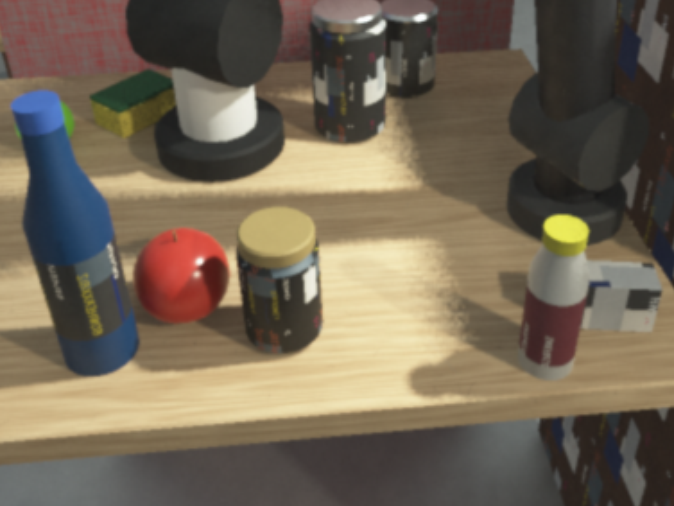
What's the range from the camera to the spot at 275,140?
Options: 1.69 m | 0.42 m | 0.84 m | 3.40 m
0.84 m
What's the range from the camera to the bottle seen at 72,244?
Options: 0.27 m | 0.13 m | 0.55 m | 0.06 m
0.55 m
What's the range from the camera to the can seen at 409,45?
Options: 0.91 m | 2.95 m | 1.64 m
0.91 m
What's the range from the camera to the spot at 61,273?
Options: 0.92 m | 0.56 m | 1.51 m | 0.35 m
0.56 m
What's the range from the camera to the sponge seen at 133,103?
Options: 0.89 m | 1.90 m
0.89 m
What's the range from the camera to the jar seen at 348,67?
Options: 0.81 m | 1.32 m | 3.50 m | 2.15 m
0.81 m
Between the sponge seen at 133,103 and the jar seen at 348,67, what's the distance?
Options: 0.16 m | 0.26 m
0.26 m
